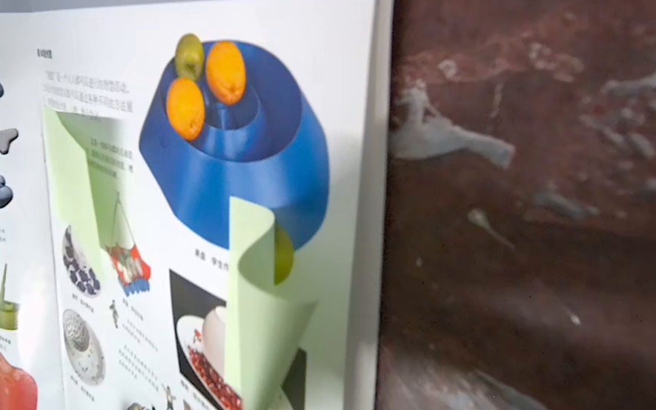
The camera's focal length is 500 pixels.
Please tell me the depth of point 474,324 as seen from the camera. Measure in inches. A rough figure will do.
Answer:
4
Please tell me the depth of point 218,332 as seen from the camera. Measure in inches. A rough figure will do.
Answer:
6
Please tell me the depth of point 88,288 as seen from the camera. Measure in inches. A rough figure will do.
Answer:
8
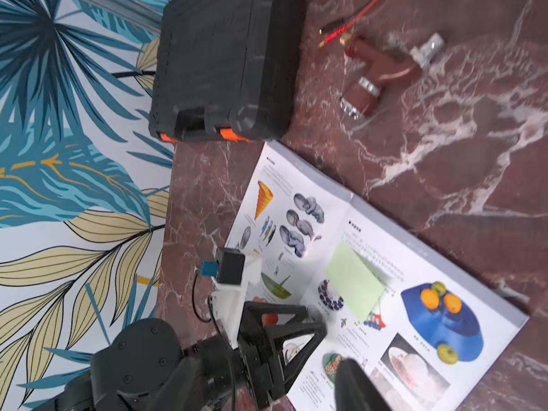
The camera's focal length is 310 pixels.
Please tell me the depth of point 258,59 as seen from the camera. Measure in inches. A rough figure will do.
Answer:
16
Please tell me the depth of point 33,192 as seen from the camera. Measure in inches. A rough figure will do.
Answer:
23
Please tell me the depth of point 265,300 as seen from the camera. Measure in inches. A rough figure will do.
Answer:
18
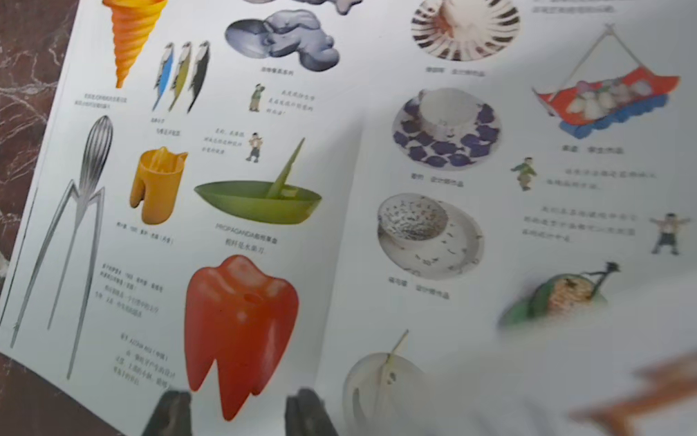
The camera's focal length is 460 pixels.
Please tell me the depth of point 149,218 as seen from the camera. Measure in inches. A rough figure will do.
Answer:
8
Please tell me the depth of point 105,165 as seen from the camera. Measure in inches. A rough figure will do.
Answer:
9
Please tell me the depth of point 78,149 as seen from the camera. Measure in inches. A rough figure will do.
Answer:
9
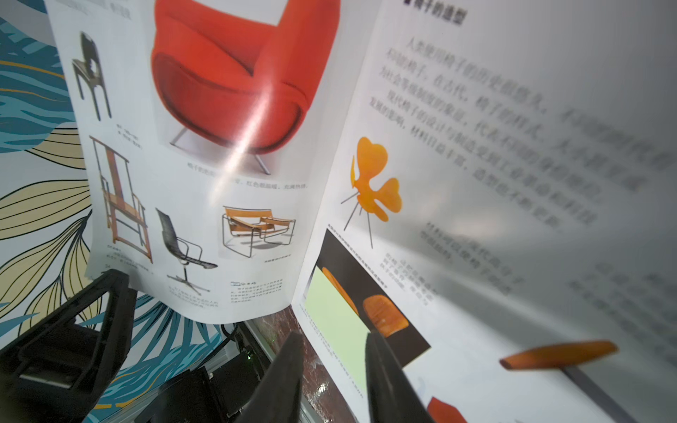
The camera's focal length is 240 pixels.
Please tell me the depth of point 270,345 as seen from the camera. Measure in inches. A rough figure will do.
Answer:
13
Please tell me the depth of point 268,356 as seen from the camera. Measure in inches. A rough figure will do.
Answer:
14
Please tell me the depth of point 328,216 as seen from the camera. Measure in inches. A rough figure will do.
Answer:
6
